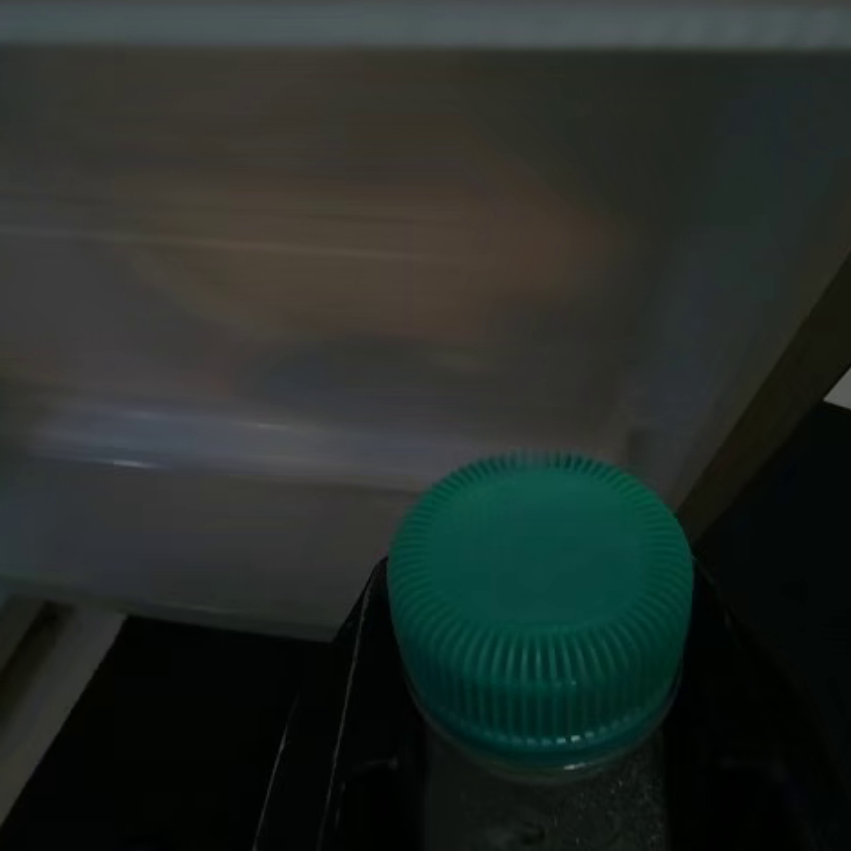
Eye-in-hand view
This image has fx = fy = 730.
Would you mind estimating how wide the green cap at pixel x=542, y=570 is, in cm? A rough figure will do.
approx. 3 cm
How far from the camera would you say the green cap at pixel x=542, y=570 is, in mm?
approx. 71 mm
